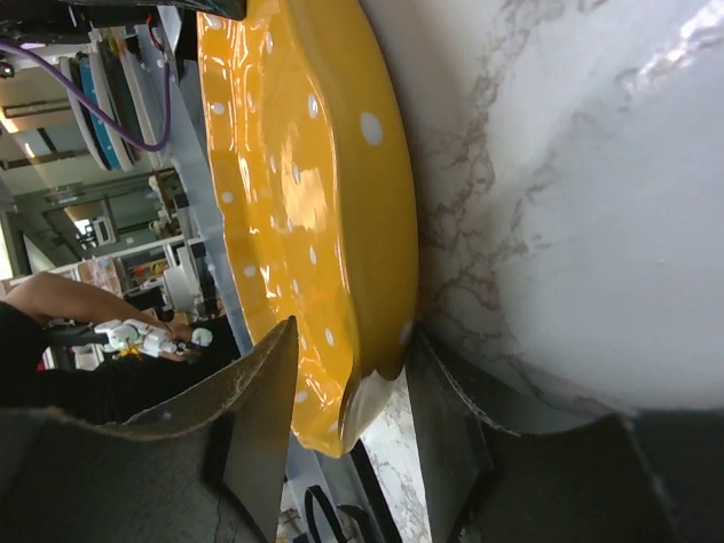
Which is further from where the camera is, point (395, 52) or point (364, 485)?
point (364, 485)

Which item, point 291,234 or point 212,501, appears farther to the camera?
point 291,234

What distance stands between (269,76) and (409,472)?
0.183 meters

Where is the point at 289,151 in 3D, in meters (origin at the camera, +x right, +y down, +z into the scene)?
(-0.030, -0.050, 0.186)

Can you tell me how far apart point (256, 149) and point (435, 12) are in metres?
0.153

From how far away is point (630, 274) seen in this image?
2.86 inches

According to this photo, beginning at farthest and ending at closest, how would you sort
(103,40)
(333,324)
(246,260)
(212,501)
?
(103,40)
(246,260)
(333,324)
(212,501)

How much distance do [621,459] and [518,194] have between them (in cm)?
6.4

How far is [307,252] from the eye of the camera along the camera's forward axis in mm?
196

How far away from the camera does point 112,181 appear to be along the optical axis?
4.334 metres

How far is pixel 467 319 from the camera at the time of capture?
4.73 inches

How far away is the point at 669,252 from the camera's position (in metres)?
0.066

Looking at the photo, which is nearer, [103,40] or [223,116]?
[223,116]

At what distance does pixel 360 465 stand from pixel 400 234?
217 mm

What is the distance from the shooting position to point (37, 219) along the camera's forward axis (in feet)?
13.492

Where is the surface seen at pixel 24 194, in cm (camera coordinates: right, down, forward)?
(-314.5, -72.2, 410.8)

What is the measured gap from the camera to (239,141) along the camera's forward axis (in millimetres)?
246

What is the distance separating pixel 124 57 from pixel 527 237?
90.7 centimetres

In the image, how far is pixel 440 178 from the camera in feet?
0.368

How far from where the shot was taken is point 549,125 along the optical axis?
7.8cm

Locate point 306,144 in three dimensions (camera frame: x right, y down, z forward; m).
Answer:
(-0.021, -0.047, 0.167)

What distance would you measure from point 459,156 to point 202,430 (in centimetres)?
7.7

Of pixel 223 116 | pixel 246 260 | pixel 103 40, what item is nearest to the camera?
pixel 223 116
